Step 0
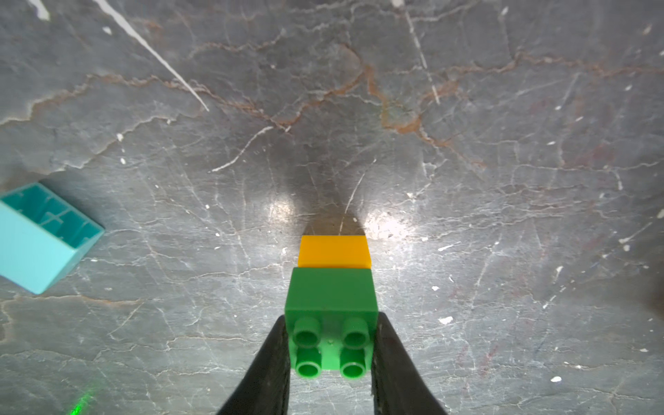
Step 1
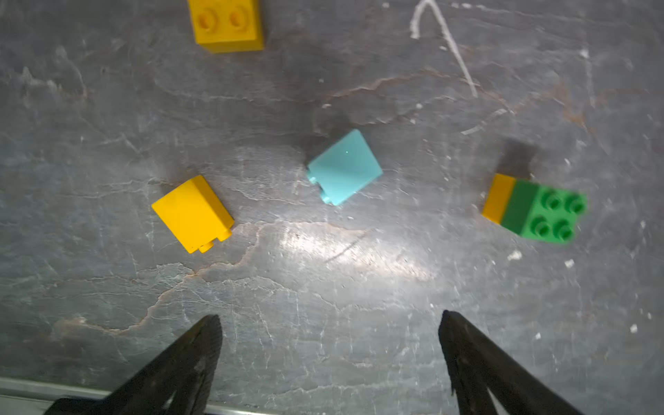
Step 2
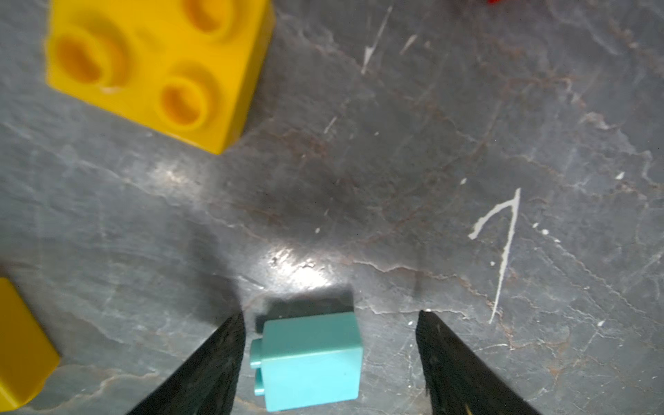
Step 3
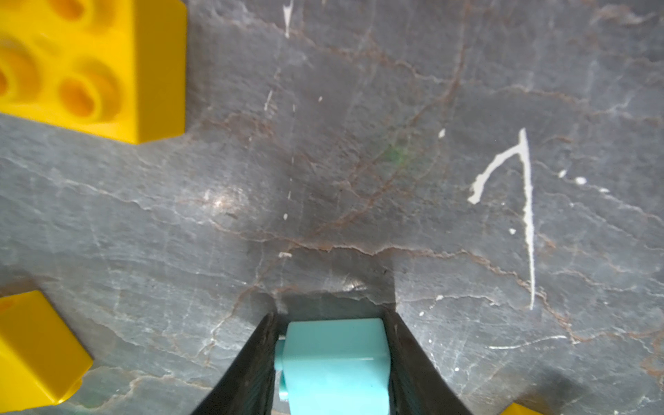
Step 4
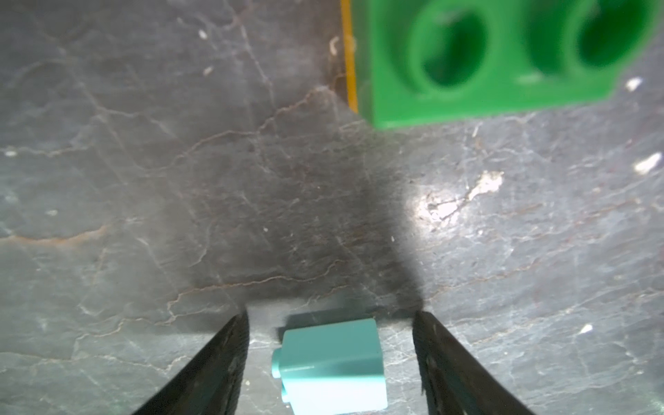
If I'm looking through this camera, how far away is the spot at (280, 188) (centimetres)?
7.5
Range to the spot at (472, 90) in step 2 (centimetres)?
7.3
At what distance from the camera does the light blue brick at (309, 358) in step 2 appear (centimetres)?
8.5
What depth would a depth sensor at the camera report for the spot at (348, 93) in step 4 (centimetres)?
6.3
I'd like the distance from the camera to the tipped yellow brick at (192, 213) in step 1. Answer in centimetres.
15.0
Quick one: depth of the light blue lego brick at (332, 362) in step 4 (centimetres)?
8.4
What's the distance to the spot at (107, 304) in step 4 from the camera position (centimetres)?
9.1
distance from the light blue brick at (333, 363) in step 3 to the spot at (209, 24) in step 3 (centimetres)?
10.4
